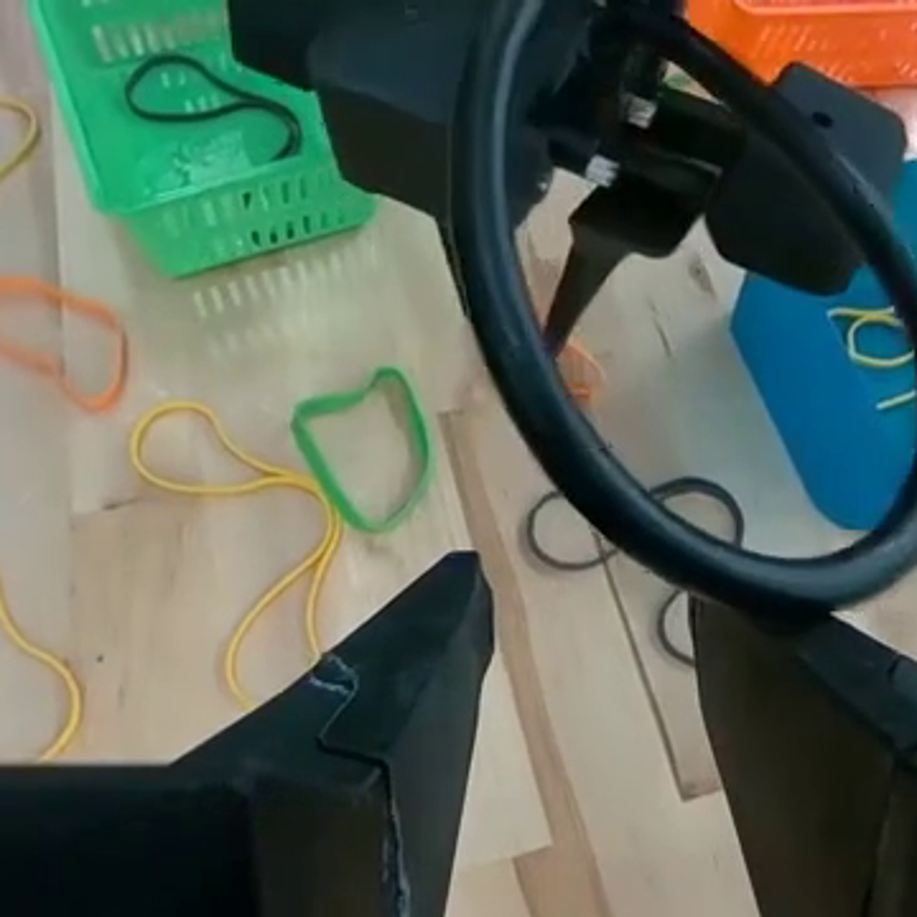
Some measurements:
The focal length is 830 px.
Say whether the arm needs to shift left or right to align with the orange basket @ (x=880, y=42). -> right
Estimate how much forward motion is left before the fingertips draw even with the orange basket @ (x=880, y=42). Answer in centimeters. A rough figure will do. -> ~34 centimeters
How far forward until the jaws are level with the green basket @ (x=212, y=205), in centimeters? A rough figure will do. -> ~21 centimeters
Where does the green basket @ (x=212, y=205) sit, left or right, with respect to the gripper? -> left
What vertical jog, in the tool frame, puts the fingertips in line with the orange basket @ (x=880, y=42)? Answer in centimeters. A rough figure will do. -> 10 centimeters up
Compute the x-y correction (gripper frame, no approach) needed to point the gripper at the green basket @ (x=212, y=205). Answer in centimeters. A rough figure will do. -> 12 centimeters left, 3 centimeters up
